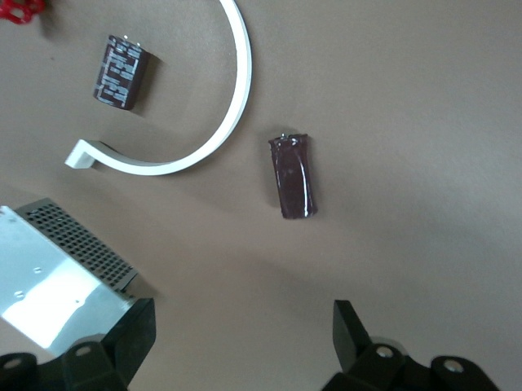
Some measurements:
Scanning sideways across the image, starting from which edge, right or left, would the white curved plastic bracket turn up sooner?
left
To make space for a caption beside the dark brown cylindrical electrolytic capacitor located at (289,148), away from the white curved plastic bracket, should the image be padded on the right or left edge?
right
